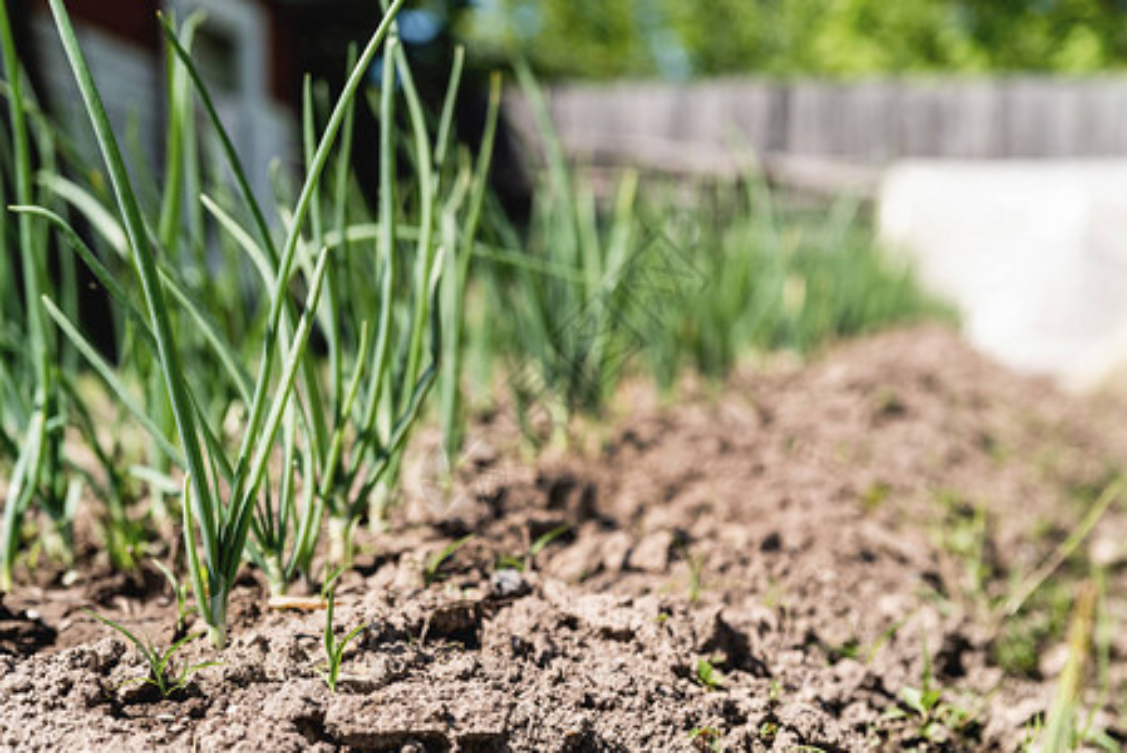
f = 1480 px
Question: i need the depth for the small sprout at <159, 661>
Answer: Approximately 61.0 cm.

Question: i need the depth for the spot at pixel <613, 643>
Answer: Approximately 66.4 cm.

Question: i need the depth for the spot at pixel <1002, 636>
Answer: Approximately 85.6 cm.

